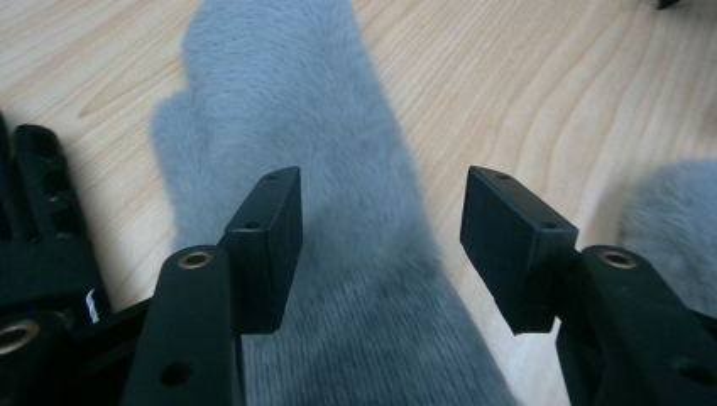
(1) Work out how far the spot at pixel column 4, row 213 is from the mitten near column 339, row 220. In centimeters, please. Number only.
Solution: 12.1
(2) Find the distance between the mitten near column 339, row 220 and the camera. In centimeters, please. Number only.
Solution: 14.0
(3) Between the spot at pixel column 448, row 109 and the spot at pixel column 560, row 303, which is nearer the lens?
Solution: spot at pixel column 560, row 303
